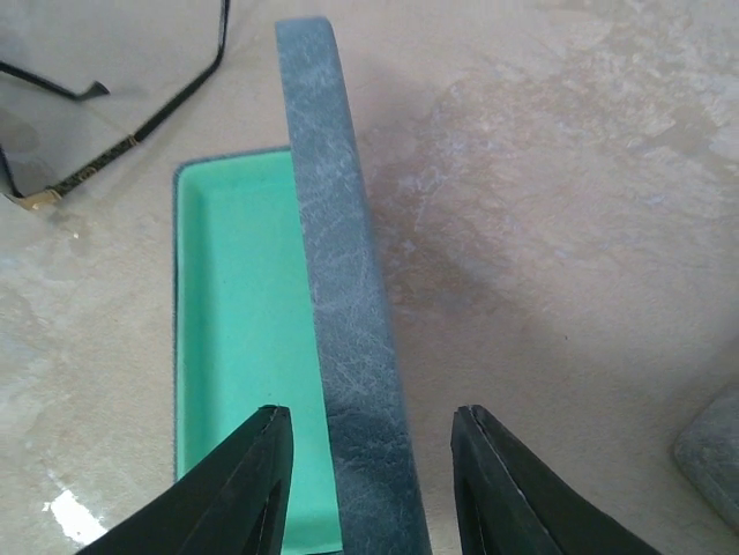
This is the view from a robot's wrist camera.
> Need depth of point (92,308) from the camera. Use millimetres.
195 mm.
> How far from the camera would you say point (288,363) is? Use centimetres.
18.3 cm.
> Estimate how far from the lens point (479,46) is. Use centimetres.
23.7 cm.
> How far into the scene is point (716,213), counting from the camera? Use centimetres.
19.9 cm.
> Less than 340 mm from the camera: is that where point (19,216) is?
Yes.
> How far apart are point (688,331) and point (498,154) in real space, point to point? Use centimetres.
11.0 cm.
